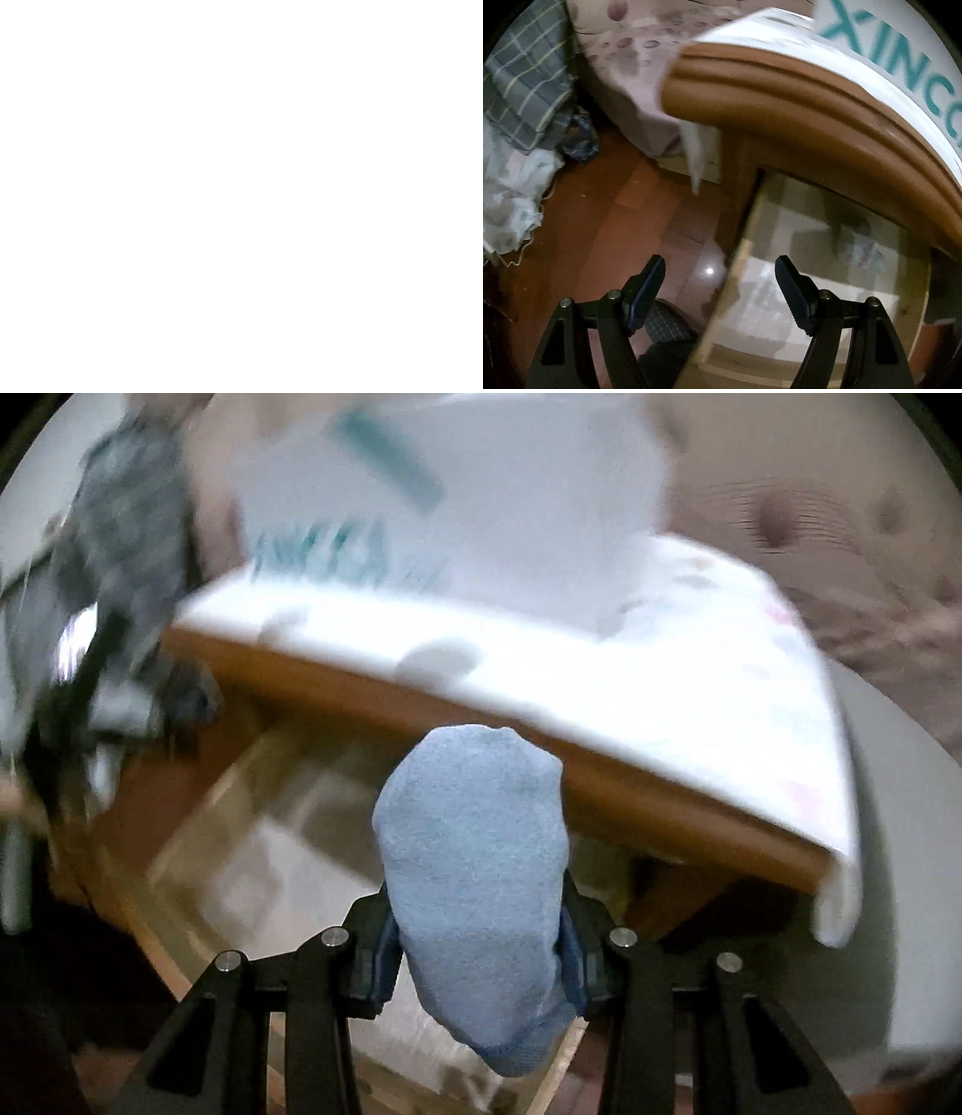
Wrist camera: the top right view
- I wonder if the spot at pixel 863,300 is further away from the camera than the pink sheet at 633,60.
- no
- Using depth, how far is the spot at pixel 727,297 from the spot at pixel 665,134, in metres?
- roughly 0.399m
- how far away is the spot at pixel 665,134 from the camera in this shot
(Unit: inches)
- roughly 16.6in
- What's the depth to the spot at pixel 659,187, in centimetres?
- roughly 60.1cm
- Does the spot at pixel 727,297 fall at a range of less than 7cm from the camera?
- no
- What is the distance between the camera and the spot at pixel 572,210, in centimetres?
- roughly 57.4cm
